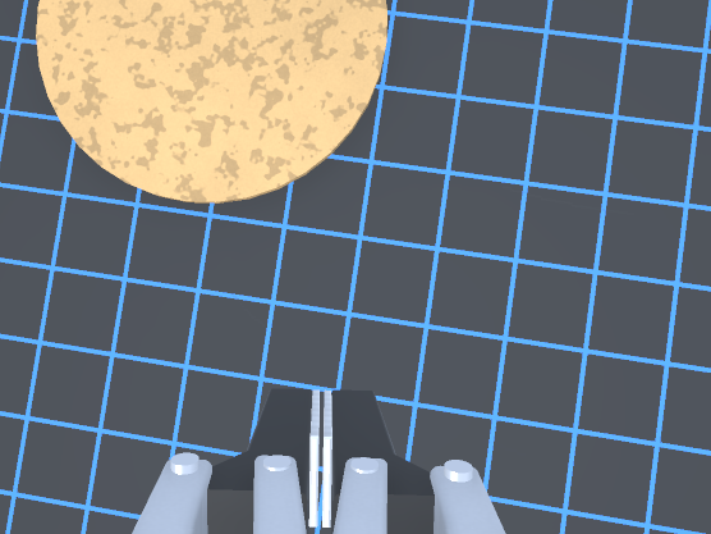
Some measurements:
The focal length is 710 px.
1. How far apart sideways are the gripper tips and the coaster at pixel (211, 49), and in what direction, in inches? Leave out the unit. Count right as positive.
-1.3
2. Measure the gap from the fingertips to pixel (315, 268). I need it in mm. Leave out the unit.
55
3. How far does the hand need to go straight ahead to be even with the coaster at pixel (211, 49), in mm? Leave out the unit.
58
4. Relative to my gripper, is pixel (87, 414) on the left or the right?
left
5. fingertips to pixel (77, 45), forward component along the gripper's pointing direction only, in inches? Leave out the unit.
2.4
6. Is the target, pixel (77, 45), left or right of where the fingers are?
left
